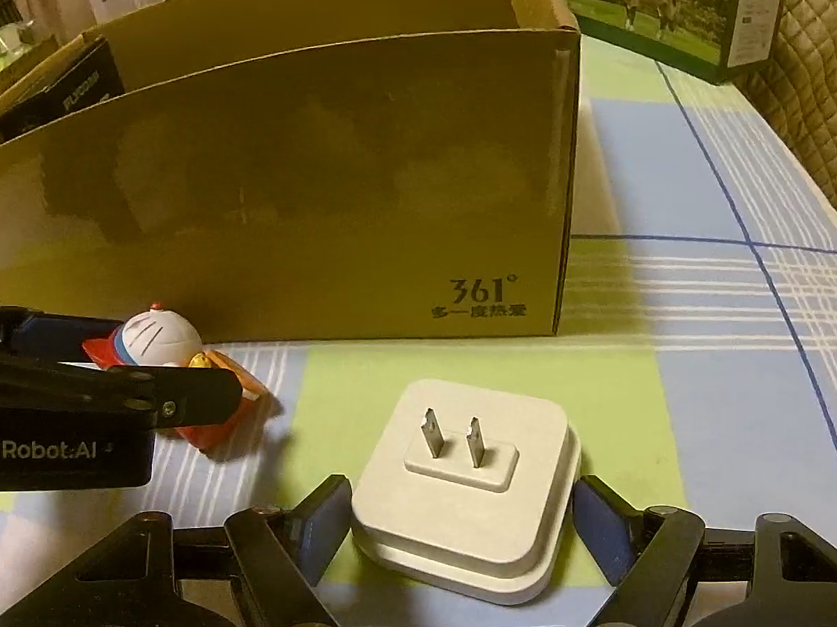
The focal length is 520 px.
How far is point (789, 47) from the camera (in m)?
0.451
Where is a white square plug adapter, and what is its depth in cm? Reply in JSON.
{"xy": [470, 474], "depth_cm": 12.7}
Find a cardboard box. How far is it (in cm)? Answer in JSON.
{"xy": [357, 163], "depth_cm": 15.0}
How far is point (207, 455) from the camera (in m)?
0.189
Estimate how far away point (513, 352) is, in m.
0.213
